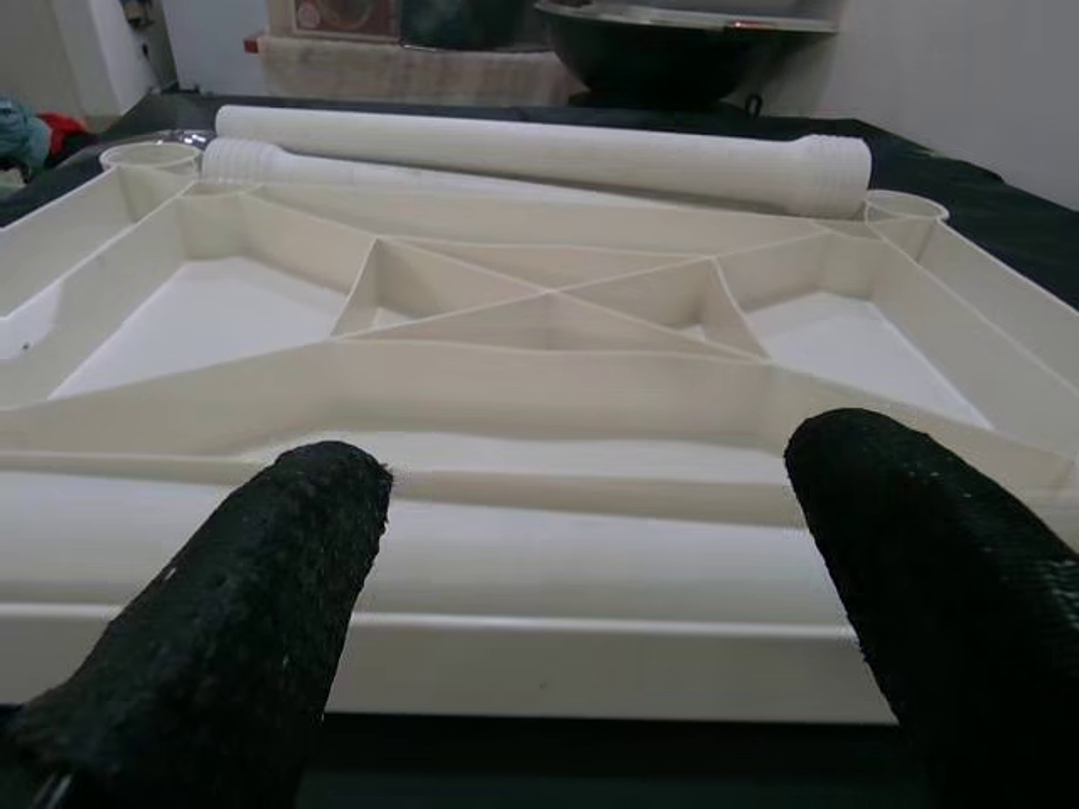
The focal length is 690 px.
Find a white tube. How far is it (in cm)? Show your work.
Pixel: (815, 176)
Edge pixels: (289, 149), (868, 179)
Size in pixels = sqrt((868 - 289)**2 + (179 - 149)**2) = 580 px
Actual size ~ 34.4 cm
Distance from the camera = focal length * actual size / size in pixels = 690 * 34.4 / 580 = 40.9 cm
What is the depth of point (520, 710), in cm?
14.7
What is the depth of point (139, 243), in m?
0.322
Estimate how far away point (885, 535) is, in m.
0.078
